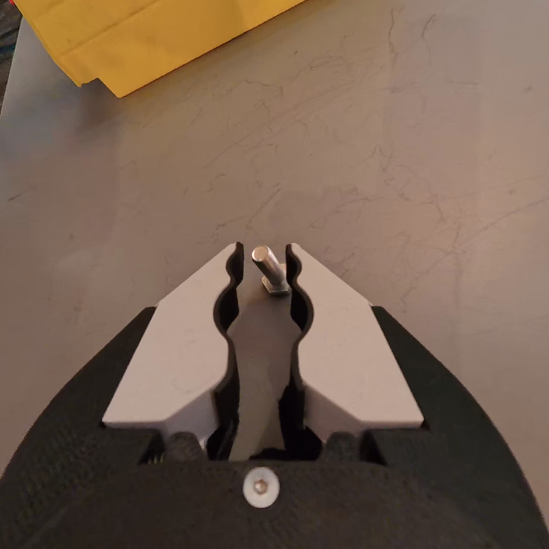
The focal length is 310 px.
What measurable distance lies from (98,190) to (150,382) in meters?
0.231

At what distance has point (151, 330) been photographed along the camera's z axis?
0.273 feet

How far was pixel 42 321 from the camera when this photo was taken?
0.211m

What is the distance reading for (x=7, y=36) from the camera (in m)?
2.306

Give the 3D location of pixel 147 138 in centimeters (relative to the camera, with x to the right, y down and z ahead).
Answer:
(-10.7, -11.4, 25.3)

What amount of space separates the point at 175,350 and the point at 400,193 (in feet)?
0.487

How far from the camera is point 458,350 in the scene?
0.449ft

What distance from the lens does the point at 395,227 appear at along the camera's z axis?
16.5 cm

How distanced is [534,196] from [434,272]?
0.060m

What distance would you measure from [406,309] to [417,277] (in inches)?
0.67

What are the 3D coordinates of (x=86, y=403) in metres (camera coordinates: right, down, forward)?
(-0.041, 0.028, 0.064)

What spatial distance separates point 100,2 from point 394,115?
8.50 inches

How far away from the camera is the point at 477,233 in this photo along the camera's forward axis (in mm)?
153

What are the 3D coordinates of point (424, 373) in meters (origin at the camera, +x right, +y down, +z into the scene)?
(0.036, 0.024, 0.074)

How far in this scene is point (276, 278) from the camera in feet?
0.511

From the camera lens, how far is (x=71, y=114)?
30.1cm

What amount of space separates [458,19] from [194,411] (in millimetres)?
278

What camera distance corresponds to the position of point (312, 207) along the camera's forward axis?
185mm
